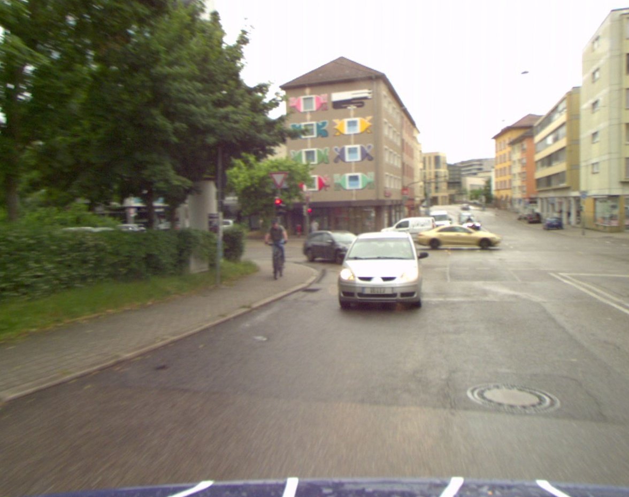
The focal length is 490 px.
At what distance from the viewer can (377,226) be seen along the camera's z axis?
162ft

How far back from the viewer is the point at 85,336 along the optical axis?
7.69 meters

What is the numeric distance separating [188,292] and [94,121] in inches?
184

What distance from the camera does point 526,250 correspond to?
2768 cm

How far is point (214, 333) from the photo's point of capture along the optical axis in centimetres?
844

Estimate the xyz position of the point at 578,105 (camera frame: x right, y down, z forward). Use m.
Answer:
(30.98, -16.93, 58.38)

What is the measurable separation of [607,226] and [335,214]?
2548cm

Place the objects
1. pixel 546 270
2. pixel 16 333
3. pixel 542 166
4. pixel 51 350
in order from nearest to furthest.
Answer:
pixel 51 350 → pixel 16 333 → pixel 546 270 → pixel 542 166

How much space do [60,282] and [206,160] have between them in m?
5.82

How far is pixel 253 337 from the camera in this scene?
8184 mm

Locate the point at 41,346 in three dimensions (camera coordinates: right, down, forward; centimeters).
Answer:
(-402, 144, 699)

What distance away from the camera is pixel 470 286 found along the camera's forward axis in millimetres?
13813

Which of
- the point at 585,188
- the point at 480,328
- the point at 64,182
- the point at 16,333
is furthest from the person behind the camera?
the point at 585,188

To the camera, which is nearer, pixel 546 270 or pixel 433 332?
pixel 433 332

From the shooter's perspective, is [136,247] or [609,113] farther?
[609,113]

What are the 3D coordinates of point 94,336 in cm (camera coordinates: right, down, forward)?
(-353, 140, 765)

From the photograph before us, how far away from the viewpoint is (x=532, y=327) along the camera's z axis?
27.6 feet

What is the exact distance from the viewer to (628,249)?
92.2 ft

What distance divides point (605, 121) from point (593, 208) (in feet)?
30.3

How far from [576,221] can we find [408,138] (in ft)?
79.6

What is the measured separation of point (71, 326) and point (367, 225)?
4679 centimetres

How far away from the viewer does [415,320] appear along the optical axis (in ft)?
30.2

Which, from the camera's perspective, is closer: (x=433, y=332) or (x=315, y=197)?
(x=433, y=332)
